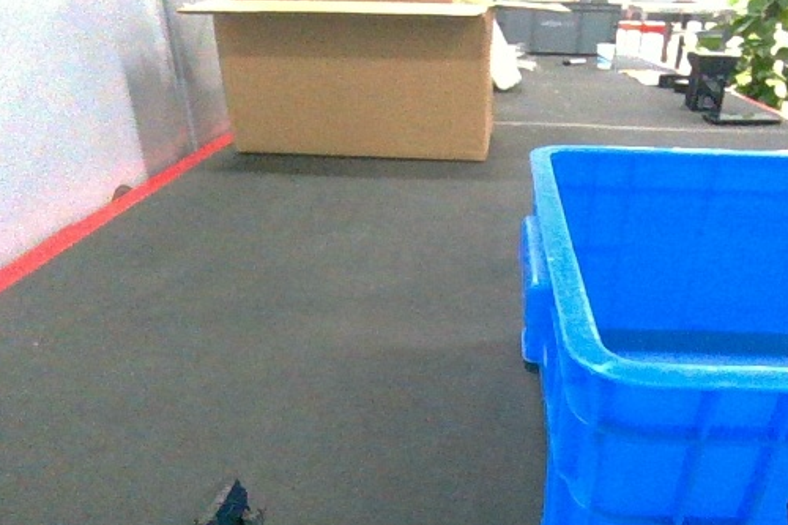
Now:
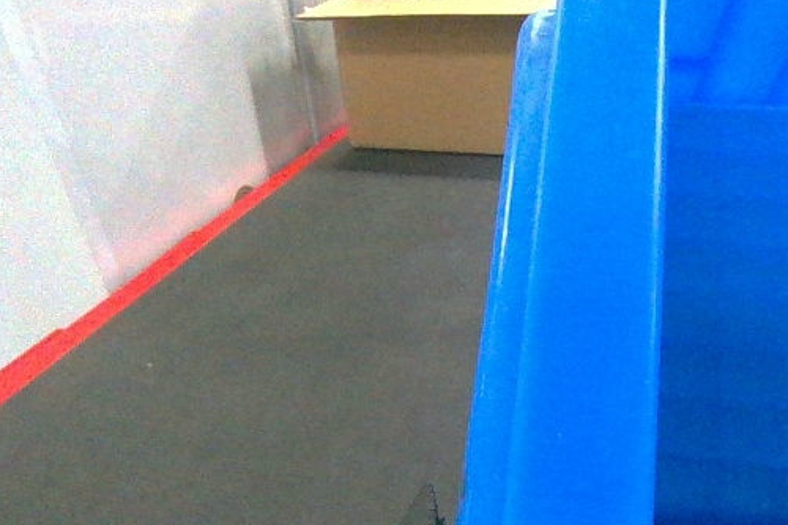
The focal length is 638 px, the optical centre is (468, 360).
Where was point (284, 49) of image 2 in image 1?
[160, 51]
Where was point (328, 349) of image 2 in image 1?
[242, 320]
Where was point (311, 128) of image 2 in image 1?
[190, 135]
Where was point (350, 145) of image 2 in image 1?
[235, 150]
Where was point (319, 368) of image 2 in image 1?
[234, 336]
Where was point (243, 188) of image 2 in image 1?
[121, 187]
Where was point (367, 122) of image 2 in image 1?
[253, 125]
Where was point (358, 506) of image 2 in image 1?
[300, 449]
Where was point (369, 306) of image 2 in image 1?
[279, 283]
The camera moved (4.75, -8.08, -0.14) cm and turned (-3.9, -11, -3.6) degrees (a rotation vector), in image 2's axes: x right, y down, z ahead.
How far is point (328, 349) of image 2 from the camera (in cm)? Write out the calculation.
In image 1: (242, 320)
Lens distortion: small
With the camera's turn undone = (242, 320) rotated by (3.9, 11, 3.6) degrees = (376, 269)
Parallax in y = 269 - 349 = -80 px
Pixels from centre = 269 - 360 = -91 px
Depth = (focal length * move down - pixels from centre * move ahead) / parallax = (638 * (-8.08) - (-91) * (-0.14)) / (-80) = (-5155.04 - 12.74) / (-80) = -5167.78 / (-80) = 64.6 cm
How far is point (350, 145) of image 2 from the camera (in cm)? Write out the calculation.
In image 1: (235, 150)
Lens distortion: small
With the camera's turn undone = (235, 150) rotated by (3.9, 11, 3.6) degrees = (377, 102)
Parallax in y = 102 - 145 = -43 px
Pixels from centre = 102 - 360 = -258 px
Depth = (focal length * move down - pixels from centre * move ahead) / parallax = (638 * (-8.08) - (-258) * (-0.14)) / (-43) = (-5155.04 - 36.12) / (-43) = -5191.16 / (-43) = 120.7 cm
